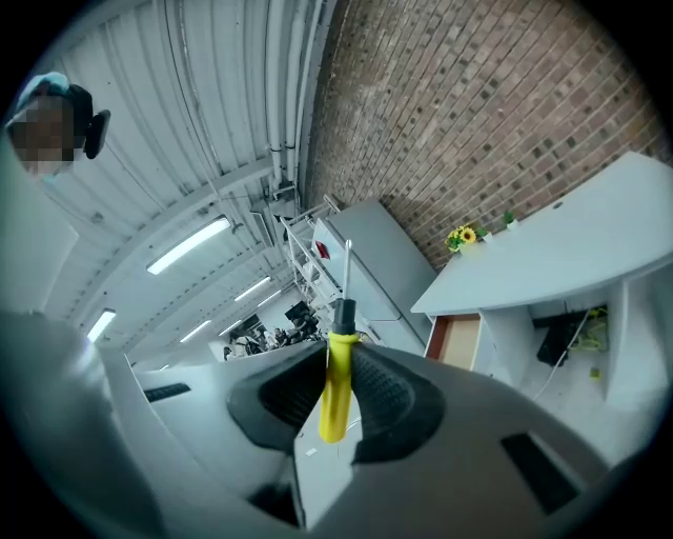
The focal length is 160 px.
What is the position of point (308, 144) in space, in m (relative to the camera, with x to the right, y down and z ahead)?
(-0.333, -1.405, 1.544)

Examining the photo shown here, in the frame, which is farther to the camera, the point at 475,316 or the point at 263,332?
the point at 263,332

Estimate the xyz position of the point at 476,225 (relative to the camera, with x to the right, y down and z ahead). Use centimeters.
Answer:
(83.5, -25.0, 76.0)

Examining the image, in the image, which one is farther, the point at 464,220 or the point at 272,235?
the point at 272,235

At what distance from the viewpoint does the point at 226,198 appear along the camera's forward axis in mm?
1811

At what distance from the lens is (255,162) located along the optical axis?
1.644 metres

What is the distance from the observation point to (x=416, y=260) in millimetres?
1124

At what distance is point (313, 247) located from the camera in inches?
55.30

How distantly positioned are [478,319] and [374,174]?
3.949 feet

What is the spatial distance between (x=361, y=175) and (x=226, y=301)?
5262 mm

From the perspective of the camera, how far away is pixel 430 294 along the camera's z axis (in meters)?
0.782

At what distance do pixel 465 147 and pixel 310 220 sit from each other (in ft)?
3.972

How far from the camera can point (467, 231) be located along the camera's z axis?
746 mm

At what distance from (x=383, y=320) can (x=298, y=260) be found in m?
1.662

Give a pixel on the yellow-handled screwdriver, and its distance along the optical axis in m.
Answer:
(333,395), 0.094 m

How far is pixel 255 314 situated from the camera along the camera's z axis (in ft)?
16.474

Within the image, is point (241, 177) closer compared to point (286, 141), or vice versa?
point (286, 141)

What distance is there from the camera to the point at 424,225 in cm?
107.9
